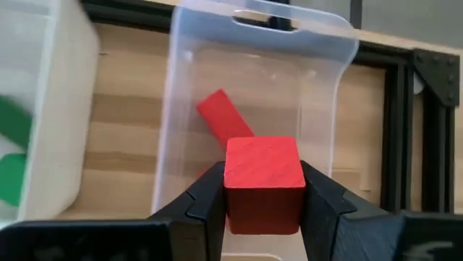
On screen, must the red block near (264,181) move down or up to reach the translucent bin near (277,68)?
[a] down
[b] up
=> b
The green block near (13,160) is where the red block near (264,181) has to end up. Which way does it move, left or right?
[a] right
[b] left
=> b
If the translucent bin near (277,68) stays put, which way does the green block near (13,160) go to reach it, right or left?
[a] right
[b] left
=> a
Compared with the green block near (13,160), is the red block near (264,181) closer to the camera or farther from it?
[a] closer
[b] farther
=> a
